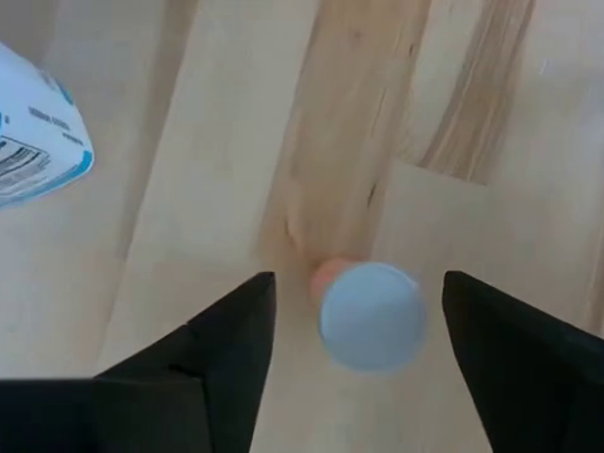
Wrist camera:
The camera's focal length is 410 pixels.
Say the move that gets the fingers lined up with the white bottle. 0.097m left, 0.037m up
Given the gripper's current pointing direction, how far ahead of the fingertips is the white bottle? around 0.015m
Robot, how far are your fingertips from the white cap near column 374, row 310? around 0.006m
